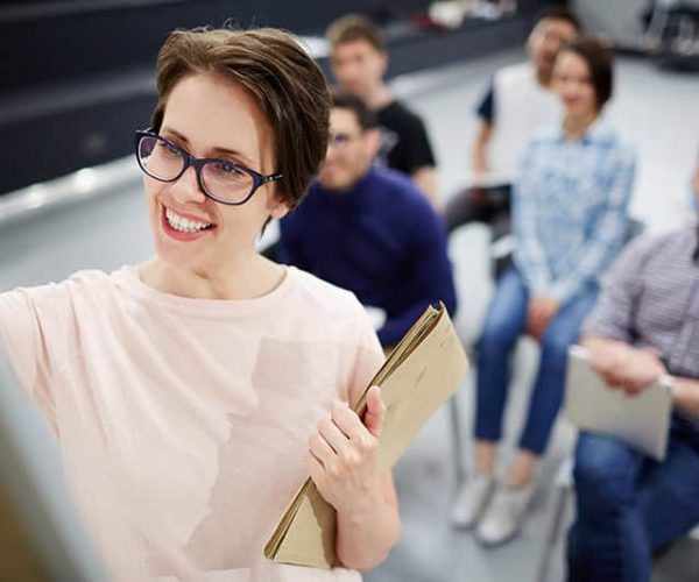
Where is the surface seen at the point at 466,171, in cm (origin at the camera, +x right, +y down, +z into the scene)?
(79, -81, 515)

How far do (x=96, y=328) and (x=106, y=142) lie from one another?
4.23 m

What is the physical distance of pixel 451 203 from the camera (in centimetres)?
286

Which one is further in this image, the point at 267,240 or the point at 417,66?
the point at 417,66

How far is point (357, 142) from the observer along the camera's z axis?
6.42ft

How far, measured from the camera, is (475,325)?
10.1 feet

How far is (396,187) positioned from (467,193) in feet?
3.09

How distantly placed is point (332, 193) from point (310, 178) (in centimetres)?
113

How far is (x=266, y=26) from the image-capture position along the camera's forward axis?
0.89 metres

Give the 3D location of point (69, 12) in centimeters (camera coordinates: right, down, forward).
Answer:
(-179, -178, 486)

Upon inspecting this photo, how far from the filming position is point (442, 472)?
251 centimetres

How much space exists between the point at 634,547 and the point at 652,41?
9013mm

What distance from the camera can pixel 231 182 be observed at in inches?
31.9

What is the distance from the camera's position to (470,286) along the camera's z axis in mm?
3654

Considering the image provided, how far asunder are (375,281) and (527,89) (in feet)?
4.75

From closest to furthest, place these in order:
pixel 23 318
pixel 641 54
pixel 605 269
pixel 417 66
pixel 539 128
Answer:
pixel 23 318
pixel 605 269
pixel 539 128
pixel 417 66
pixel 641 54

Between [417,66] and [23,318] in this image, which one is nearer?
[23,318]

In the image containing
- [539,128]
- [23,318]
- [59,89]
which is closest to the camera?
[23,318]

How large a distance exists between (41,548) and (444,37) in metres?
8.13

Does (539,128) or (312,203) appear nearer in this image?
(312,203)

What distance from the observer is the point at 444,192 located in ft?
15.4

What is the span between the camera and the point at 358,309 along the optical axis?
0.99 m

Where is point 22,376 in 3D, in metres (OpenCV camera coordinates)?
(-0.34, 0.09, 0.80)
